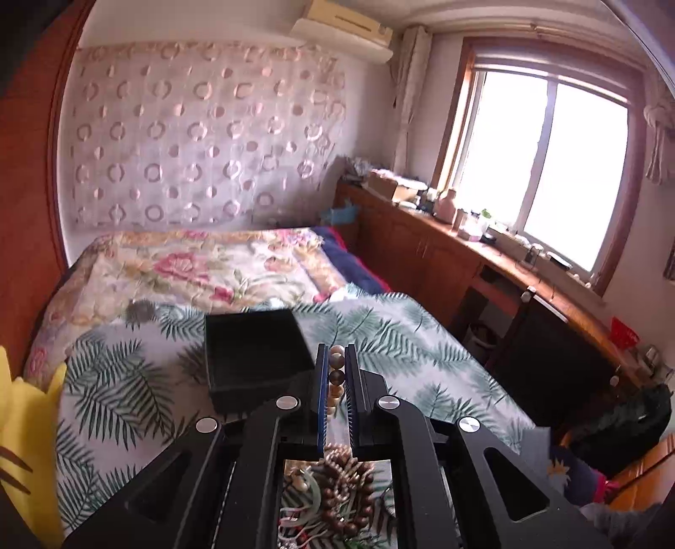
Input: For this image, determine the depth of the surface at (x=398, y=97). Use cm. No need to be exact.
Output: 177
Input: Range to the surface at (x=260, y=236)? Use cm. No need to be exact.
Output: 139
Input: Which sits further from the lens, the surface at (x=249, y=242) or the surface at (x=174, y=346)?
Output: surface at (x=249, y=242)
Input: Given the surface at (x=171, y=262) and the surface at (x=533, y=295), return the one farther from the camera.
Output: surface at (x=171, y=262)
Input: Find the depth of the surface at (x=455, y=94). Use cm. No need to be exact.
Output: 147
